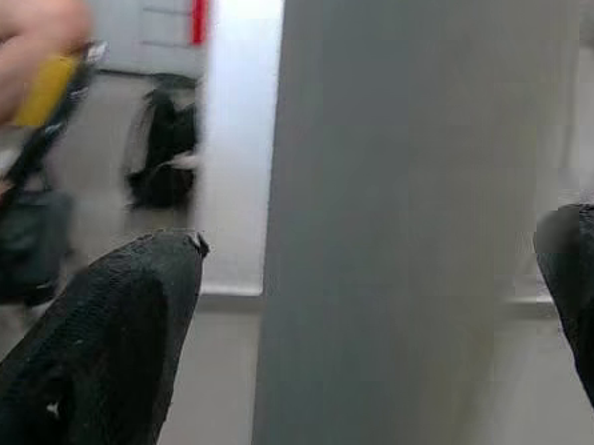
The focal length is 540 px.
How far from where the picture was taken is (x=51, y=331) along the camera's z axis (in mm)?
64

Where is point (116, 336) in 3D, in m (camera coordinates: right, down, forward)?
(-0.025, 0.016, 0.077)

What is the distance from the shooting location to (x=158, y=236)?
0.09 meters

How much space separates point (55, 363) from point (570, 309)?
0.08 metres

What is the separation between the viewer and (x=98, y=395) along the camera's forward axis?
0.07 m

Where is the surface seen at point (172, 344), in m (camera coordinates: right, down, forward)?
(-0.019, 0.019, 0.086)

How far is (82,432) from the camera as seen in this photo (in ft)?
0.23

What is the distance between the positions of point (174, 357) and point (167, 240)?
1.9 centimetres

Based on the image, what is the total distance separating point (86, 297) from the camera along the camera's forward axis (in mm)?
68

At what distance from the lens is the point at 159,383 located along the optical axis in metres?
0.09

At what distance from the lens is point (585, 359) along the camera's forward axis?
0.288 ft

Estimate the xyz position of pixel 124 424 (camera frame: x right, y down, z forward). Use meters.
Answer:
(-0.024, 0.028, 0.077)

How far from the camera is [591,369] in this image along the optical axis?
0.273ft

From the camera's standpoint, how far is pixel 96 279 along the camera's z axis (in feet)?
0.23
